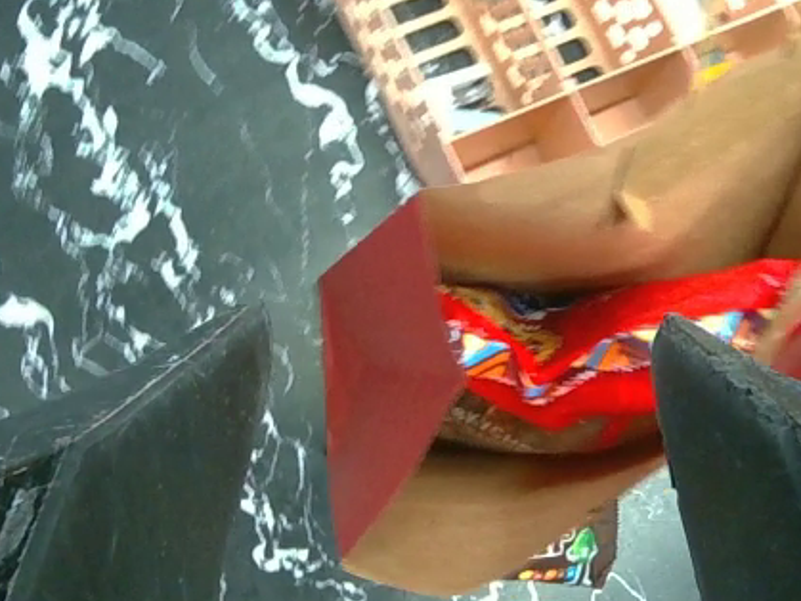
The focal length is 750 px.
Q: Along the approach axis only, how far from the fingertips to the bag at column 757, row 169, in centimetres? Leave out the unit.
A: 17.0
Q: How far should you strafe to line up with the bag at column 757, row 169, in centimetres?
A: right by 13.8
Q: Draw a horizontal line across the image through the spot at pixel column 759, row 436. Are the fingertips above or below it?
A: above
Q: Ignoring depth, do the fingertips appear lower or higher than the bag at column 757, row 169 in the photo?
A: lower
